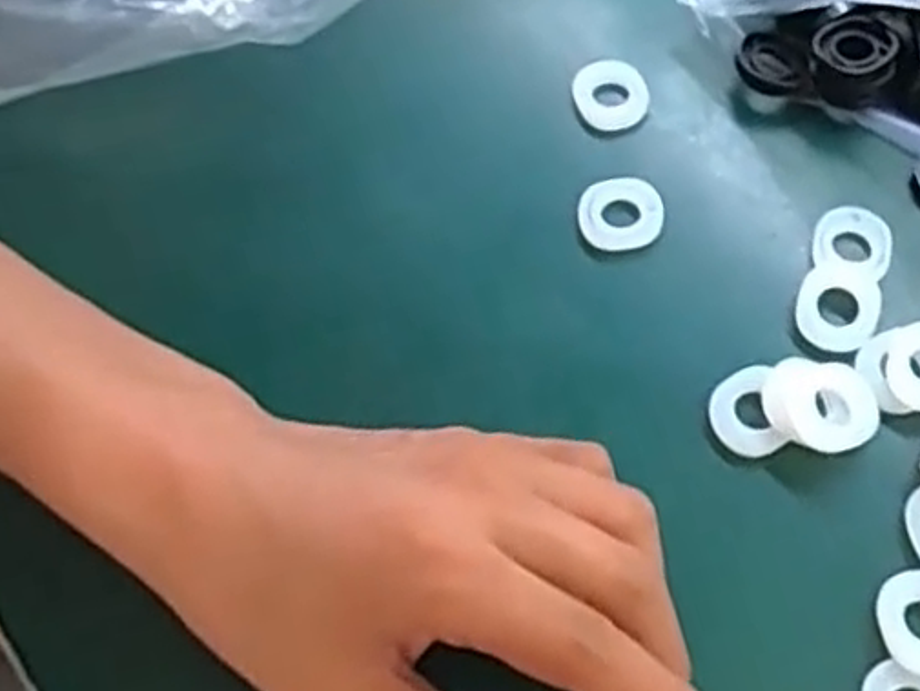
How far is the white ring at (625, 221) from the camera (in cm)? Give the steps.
Endpoints: (575, 216), (665, 216)
True size ≈ 2.9 cm
Size in the image = 665 − 575 = 90 px
Focal length ≈ 1130 px
Distance from the camera = focal length × true size / size in the image = 1130 × 2.9 / 90 = 36.4 cm
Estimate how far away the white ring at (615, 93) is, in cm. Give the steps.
Endpoints: (571, 96), (650, 96)
True size ≈ 2.8 cm
Size in the image = 650 − 571 = 79 px
Distance from the camera = focal length × true size / size in the image = 1130 × 2.8 / 79 = 40.1 cm
